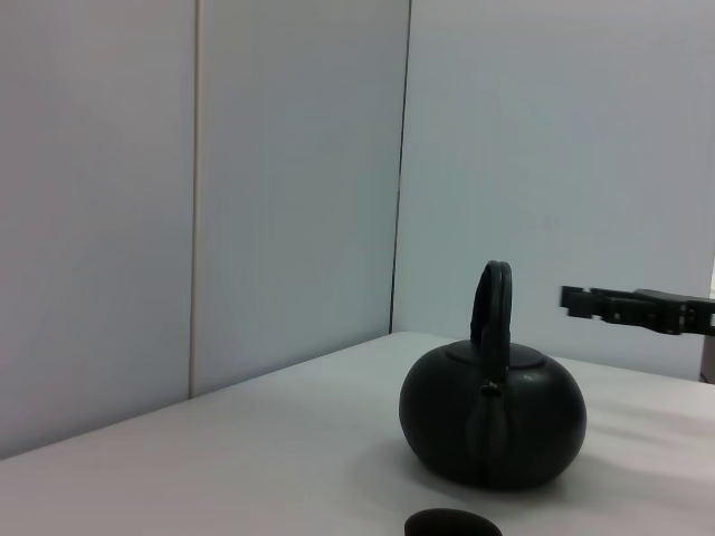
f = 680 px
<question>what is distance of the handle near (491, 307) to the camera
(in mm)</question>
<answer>458</answer>
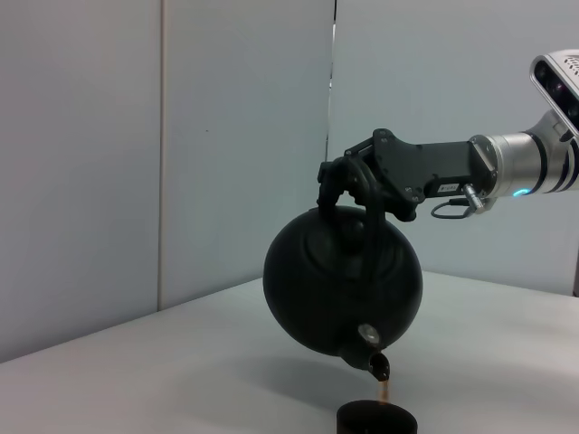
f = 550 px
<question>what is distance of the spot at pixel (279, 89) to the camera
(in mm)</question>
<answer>815</answer>
